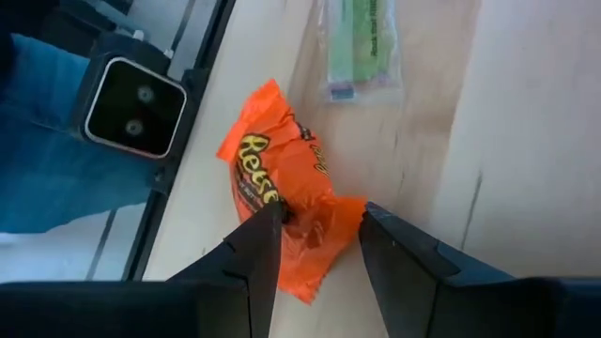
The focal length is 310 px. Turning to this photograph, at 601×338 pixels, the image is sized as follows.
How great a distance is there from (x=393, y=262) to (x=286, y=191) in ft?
0.148

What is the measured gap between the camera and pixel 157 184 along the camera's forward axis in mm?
179

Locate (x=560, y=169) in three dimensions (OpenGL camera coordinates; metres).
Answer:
(0.073, 0.000, -0.084)

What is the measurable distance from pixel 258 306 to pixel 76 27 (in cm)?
129.7

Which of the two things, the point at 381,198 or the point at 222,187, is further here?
the point at 222,187

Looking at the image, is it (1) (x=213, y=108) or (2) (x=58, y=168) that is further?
(2) (x=58, y=168)

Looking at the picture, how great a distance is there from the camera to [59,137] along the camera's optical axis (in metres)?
0.523

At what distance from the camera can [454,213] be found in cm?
9.6

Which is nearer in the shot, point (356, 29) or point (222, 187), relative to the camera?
point (356, 29)

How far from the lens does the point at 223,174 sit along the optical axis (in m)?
0.157

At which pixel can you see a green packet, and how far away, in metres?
(362, 42), 0.130 metres

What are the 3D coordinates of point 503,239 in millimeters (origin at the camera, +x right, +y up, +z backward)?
(59, -21, -87)

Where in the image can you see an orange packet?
[272,169]

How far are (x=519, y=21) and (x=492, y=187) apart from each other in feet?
0.184

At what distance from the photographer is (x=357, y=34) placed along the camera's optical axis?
132mm

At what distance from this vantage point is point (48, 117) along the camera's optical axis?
50.3cm

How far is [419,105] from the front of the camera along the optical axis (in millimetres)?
110

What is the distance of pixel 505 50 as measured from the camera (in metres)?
0.099

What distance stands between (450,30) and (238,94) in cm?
10.5
